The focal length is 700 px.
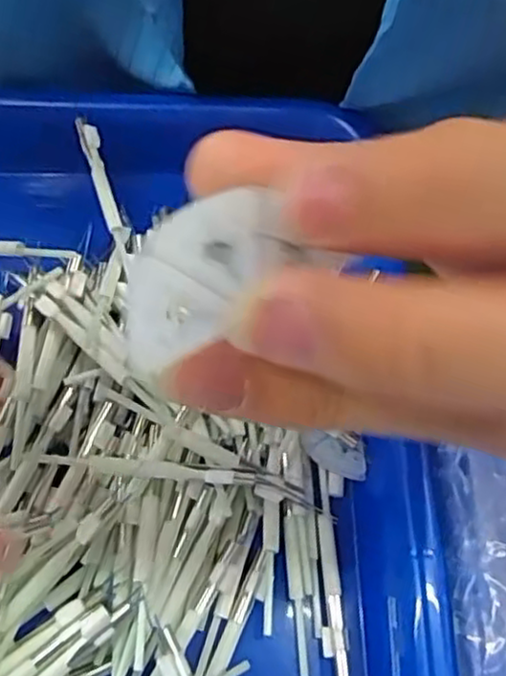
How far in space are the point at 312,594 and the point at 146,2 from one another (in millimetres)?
190

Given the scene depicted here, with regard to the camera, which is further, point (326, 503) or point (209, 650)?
point (326, 503)

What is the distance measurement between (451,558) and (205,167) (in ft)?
0.459

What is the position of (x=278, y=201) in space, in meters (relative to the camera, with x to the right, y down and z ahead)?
(0.004, -0.020, 0.104)

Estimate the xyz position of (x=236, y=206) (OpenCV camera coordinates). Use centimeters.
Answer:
(-0.3, -2.0, 10.7)

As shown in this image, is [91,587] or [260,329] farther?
[91,587]

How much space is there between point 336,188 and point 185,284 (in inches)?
1.06

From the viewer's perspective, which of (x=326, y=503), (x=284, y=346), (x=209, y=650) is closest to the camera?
(x=284, y=346)

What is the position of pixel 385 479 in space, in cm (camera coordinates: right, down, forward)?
(4.2, 4.5, 22.5)

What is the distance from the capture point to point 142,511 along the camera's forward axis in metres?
0.207

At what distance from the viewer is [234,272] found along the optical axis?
0.355 ft

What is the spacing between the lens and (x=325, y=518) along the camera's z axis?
0.223m

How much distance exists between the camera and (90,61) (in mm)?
263

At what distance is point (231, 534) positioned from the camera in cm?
21.7

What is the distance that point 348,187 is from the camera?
0.318ft

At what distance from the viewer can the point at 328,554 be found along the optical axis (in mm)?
219

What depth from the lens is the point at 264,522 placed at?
0.710 ft

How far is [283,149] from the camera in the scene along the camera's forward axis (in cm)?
10.8

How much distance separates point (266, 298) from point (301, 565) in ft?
0.453

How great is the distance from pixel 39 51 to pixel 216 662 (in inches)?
8.45

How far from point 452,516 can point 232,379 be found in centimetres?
11.5

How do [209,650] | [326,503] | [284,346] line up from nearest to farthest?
[284,346], [209,650], [326,503]

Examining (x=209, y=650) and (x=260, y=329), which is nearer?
(x=260, y=329)
